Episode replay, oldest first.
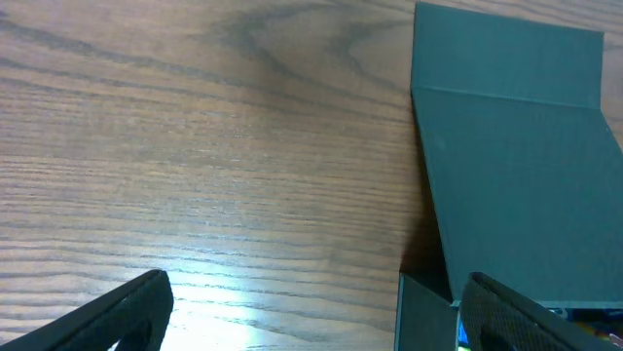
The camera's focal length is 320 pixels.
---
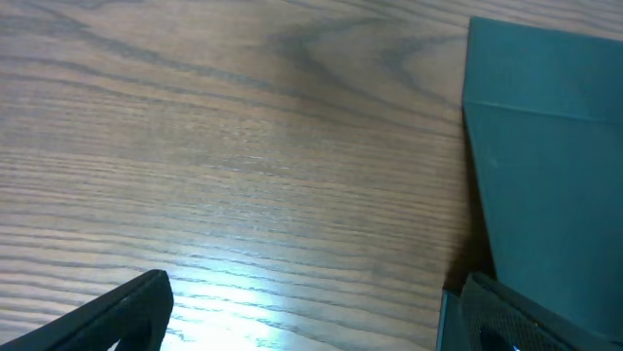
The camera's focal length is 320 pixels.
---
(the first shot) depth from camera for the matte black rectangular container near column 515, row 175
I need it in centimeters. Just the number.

25.3

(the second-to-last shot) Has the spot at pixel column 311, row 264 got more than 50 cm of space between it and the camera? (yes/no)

no

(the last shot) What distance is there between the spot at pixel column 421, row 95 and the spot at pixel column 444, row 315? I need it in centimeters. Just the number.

19.1

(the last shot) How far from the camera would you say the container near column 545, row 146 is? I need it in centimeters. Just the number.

26.4

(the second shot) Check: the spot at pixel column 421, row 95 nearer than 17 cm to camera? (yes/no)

no

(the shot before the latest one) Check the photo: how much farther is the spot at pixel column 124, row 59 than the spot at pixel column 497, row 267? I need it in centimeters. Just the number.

3.4

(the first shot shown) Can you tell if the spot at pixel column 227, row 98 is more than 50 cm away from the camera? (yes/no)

no

